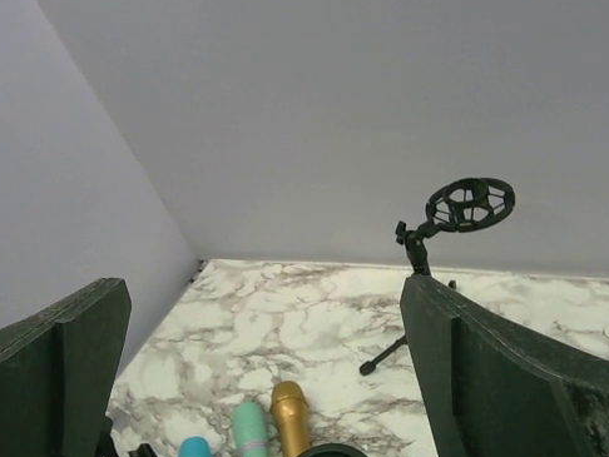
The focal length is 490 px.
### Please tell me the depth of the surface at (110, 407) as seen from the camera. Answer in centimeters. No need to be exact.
Around 77 cm.

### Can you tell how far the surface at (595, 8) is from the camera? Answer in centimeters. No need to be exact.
About 49 cm from the camera.

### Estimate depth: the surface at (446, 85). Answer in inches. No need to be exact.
24 in from the camera.

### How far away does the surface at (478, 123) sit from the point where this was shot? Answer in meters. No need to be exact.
It's roughly 0.61 m from the lens.

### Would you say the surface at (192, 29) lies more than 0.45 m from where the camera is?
Yes

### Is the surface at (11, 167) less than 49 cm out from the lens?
No

